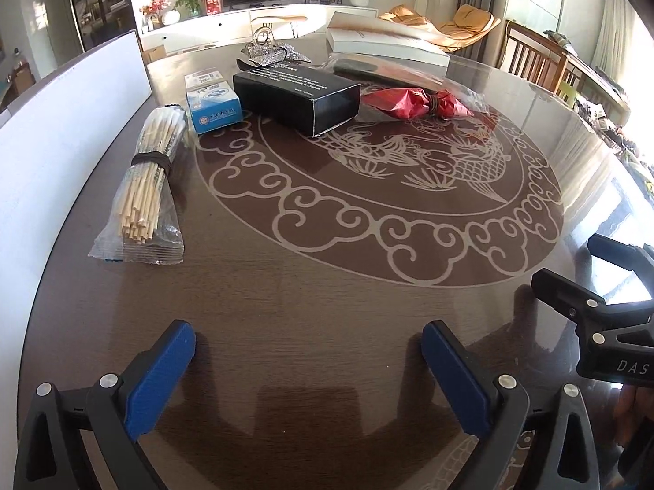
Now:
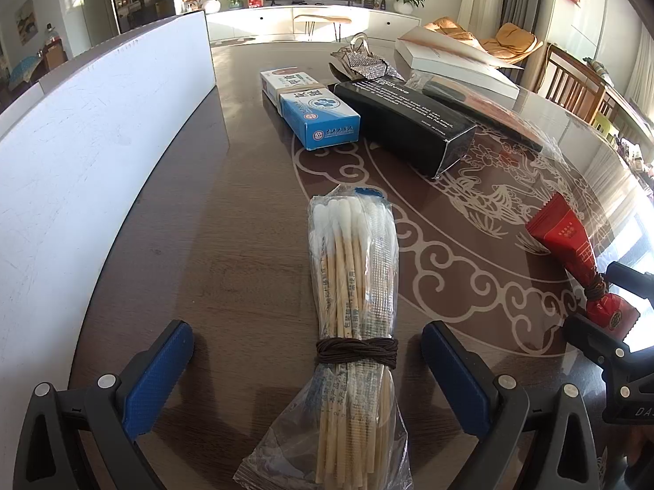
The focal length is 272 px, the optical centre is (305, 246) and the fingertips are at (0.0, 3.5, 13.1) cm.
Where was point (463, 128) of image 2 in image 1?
[340, 88]
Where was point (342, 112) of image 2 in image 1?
[224, 98]
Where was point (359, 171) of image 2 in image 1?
[246, 142]
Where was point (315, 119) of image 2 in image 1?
[199, 108]
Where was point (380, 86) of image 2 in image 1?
[272, 70]
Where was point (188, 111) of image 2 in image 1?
[124, 121]
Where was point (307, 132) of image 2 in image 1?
[194, 119]
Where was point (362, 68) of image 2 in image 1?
[260, 57]
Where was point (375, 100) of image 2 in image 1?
[259, 81]
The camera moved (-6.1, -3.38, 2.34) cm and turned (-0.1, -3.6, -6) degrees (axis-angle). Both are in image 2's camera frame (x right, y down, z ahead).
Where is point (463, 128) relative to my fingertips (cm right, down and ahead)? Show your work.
Same point in image 1: (340, 88)
Lens distortion: too large to triangulate
Estimated depth: about 15.4 cm
Right of the camera: about 11.1 cm
Down from the camera: about -8.3 cm
From the fingertips = (right, down, depth) - fingertips = (11.1, -8.3, 15.4) - (0.0, 3.5, 13.1) = (11.1, -11.8, 2.3) cm
Would closing now pinch that exact spot? no
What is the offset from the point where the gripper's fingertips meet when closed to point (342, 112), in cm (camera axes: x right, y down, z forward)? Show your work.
Same point in image 1: (224, 98)
Lens distortion: too large to triangulate
Estimated depth: about 16.9 cm
Right of the camera: about 2.5 cm
Down from the camera: about -9.2 cm
From the fingertips = (right, down, depth) - fingertips = (2.5, -9.2, 16.9) - (0.0, 3.5, 13.1) = (2.5, -12.7, 3.8) cm
Would closing now pinch that exact spot? no
